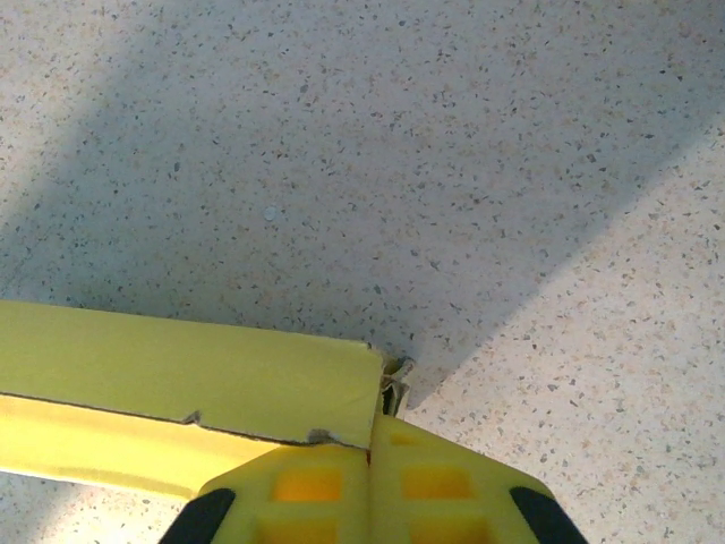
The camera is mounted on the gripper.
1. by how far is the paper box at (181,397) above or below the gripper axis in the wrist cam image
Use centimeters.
up: 1.3 centimeters
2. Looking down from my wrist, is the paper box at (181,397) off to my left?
yes
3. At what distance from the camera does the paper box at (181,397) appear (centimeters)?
8.6 centimeters
